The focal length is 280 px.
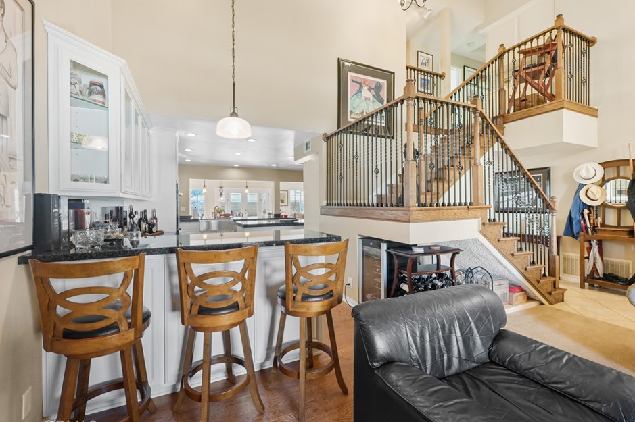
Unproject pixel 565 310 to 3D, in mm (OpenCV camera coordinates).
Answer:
(3222, 1293, 3790)

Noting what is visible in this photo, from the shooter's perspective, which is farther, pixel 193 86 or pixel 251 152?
pixel 251 152

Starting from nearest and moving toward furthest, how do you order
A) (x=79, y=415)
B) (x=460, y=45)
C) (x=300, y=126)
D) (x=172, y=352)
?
(x=79, y=415)
(x=172, y=352)
(x=300, y=126)
(x=460, y=45)

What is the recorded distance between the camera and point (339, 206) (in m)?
4.07

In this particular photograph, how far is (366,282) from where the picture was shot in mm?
3892

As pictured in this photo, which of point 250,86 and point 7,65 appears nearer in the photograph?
point 7,65

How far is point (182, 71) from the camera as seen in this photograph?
3133 mm

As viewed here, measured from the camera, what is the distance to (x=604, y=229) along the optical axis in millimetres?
4574

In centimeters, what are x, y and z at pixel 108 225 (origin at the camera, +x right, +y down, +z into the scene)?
(-194, 13, 256)

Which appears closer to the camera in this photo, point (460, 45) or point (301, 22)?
point (301, 22)

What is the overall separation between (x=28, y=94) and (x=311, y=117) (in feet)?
9.61

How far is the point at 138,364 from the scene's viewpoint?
66.9 inches

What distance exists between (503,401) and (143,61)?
4.06 m

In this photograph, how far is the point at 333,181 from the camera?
4297 millimetres

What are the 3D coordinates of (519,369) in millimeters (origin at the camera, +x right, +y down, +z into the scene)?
(1093, 863, 1579)

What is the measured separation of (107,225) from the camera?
2573 millimetres

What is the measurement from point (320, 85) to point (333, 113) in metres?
0.42

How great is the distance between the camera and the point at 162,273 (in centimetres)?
193

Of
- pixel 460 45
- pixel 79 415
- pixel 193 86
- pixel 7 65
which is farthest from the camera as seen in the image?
pixel 460 45

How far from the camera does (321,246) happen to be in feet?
5.79

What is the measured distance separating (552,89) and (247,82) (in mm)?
4823

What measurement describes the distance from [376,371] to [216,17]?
12.7 ft

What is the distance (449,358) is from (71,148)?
263 cm
